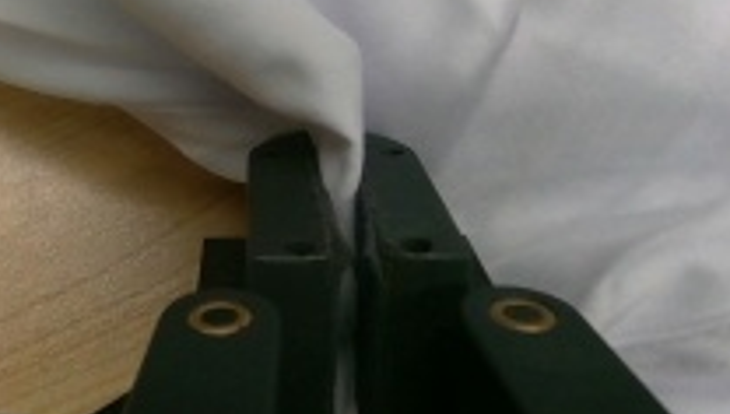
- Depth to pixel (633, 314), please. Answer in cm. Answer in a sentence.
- In camera coordinates, pixel (633, 314) has a depth of 11.8cm.
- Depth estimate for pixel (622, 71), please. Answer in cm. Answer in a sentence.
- Pixel (622, 71) sits 12.5cm from the camera.
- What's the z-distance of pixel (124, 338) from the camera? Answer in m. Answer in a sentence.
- The camera is separated from pixel (124, 338) by 0.119m.
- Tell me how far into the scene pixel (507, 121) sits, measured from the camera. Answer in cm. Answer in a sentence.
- The range from the camera to pixel (507, 121) is 12.3cm.
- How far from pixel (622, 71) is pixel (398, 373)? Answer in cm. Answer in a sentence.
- The 3D distance between pixel (398, 373) and pixel (622, 71) comes to 6.8cm.
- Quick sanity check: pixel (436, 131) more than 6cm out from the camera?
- yes
